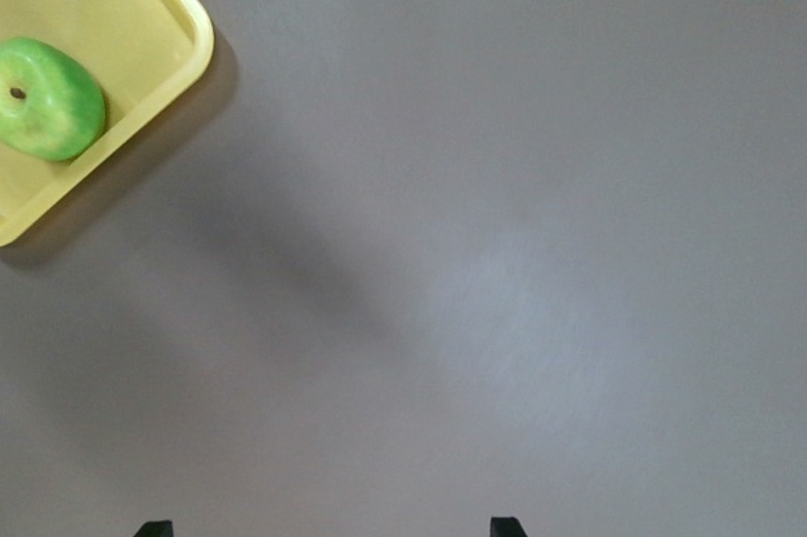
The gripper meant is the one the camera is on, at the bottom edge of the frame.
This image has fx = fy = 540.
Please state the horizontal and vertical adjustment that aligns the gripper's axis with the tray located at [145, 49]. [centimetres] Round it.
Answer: The gripper should go 16 centimetres to the left and 25 centimetres up.
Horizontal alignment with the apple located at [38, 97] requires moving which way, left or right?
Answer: Left, no doubt.
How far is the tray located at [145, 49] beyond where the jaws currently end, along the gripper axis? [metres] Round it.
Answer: 0.29 metres along the approach axis.
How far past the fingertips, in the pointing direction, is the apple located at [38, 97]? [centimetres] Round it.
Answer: Still 22 centimetres.
